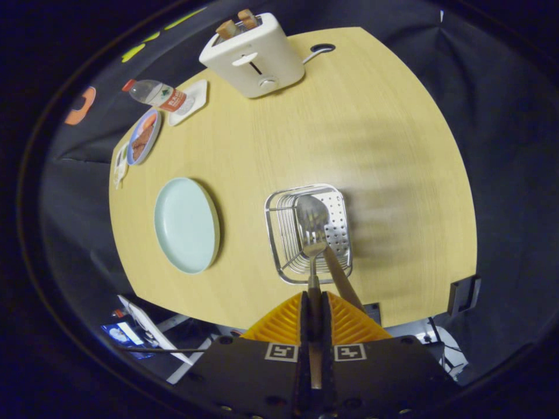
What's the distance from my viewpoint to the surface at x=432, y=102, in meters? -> The depth is 0.186 m.
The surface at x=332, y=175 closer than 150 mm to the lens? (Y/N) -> N.
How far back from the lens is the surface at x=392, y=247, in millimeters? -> 225 mm or so.
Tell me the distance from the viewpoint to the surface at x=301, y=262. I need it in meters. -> Roughly 0.277 m.
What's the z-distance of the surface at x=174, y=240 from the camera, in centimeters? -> 37.1 cm or so.
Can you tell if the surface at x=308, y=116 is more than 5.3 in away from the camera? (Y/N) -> Y.
